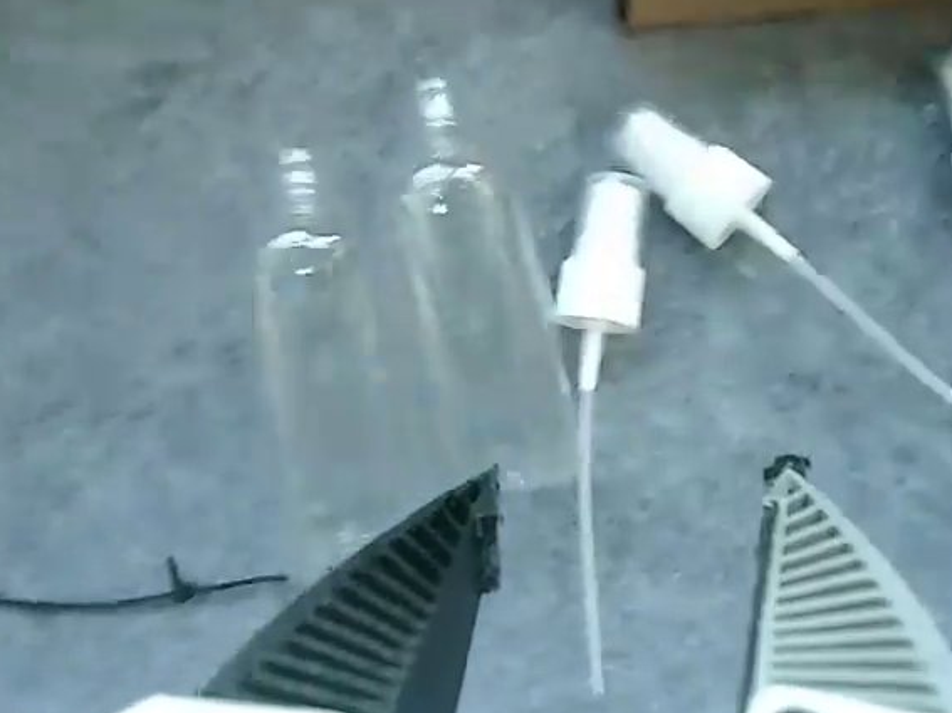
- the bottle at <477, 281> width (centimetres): 3.9
